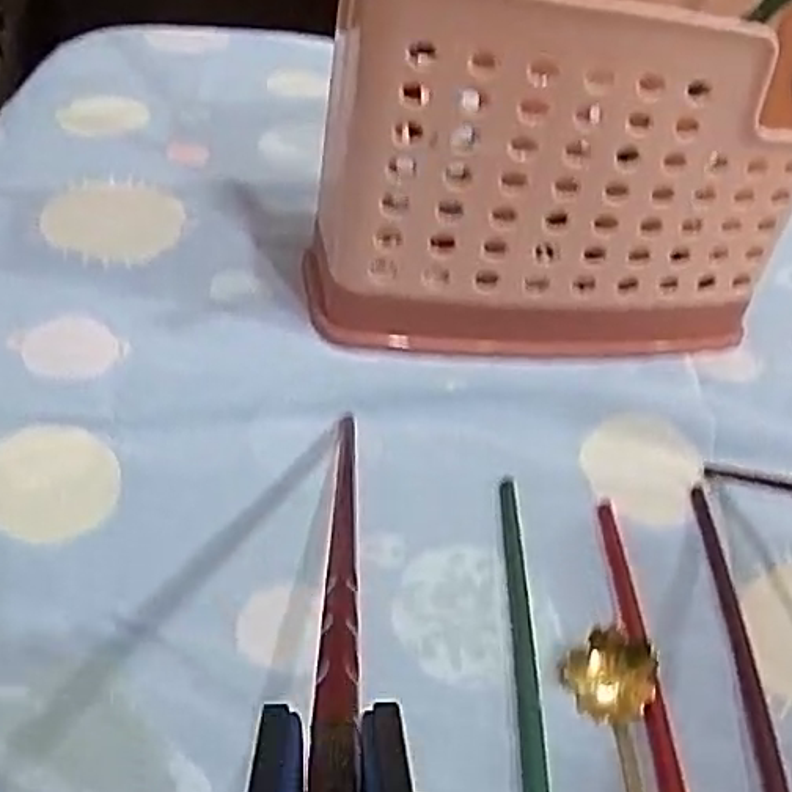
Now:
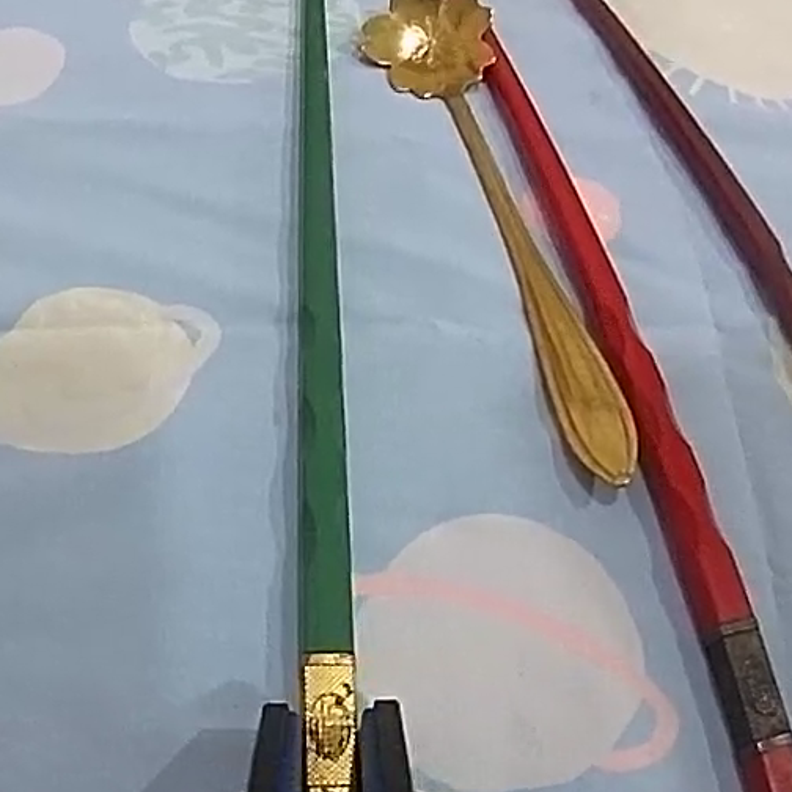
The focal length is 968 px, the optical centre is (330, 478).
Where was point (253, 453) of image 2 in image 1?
out of view
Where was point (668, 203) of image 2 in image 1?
out of view
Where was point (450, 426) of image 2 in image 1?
out of view
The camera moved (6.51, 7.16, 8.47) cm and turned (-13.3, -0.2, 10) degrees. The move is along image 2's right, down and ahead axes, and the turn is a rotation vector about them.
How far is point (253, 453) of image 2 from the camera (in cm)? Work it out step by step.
In image 1: out of view, so can't triangulate
Depth ≈ 15.0 cm
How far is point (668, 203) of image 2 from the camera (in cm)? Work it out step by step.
In image 1: out of view, so can't triangulate
Depth ≈ 17.7 cm
